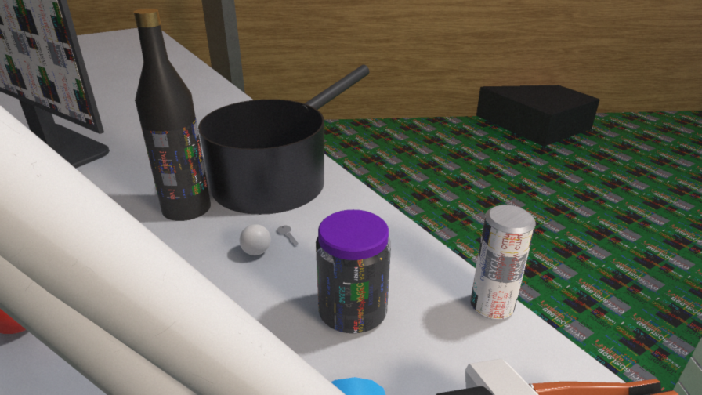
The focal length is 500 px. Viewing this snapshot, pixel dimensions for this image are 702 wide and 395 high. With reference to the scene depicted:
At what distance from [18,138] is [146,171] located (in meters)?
0.723

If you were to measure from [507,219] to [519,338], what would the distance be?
144 millimetres

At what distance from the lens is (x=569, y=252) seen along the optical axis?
212.4cm

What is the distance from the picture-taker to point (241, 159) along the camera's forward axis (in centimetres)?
72.7

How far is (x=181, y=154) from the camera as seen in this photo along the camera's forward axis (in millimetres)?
710

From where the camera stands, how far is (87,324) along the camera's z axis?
24.2cm

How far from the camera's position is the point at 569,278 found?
1.984 m

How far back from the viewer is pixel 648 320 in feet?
5.891

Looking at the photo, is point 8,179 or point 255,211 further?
point 255,211

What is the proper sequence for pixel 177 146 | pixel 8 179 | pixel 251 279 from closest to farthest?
pixel 8 179 < pixel 251 279 < pixel 177 146

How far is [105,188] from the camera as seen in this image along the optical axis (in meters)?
0.846

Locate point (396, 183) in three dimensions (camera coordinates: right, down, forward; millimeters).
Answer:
(236, -72, 2609)

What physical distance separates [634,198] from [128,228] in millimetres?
2719

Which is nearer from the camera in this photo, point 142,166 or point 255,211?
point 255,211

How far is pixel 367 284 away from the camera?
1.741ft

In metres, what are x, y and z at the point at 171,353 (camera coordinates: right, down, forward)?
(-0.093, 0.081, 0.259)

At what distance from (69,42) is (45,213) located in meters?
0.599
